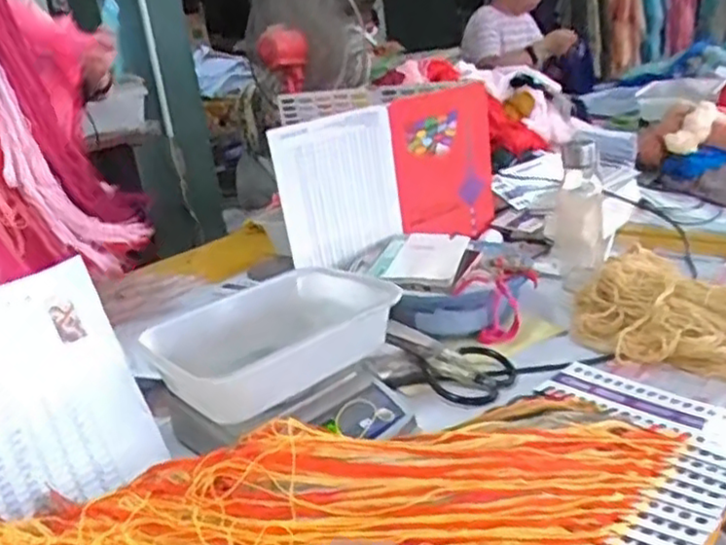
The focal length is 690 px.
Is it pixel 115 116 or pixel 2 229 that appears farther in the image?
pixel 115 116

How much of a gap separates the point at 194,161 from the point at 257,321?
1705 mm

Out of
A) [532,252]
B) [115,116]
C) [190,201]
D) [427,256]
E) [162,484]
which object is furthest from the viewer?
[190,201]

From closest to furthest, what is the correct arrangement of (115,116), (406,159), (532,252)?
(406,159)
(532,252)
(115,116)

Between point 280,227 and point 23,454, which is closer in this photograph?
point 23,454

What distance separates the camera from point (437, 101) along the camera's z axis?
104.0 centimetres

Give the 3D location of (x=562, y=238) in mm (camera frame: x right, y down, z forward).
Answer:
(340, -57, 1182)

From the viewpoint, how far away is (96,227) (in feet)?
3.457

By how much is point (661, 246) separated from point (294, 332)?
0.671m

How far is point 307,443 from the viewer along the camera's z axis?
2.202 feet

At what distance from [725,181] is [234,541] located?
1131mm

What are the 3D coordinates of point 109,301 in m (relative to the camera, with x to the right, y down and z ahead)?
(-0.458, 0.052, 1.252)

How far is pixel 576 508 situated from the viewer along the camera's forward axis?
2.007 ft

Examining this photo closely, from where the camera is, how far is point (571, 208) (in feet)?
3.698

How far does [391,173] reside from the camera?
1.080m

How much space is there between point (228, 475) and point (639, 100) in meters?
1.412

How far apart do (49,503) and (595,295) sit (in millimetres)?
716

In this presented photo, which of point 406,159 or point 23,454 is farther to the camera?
point 406,159

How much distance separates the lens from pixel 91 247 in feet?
3.411

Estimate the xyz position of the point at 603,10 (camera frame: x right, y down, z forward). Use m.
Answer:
(0.820, -0.893, 2.357)

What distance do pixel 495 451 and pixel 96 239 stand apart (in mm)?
693

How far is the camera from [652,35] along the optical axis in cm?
218.2

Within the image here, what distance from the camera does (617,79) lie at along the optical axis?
2.398 m
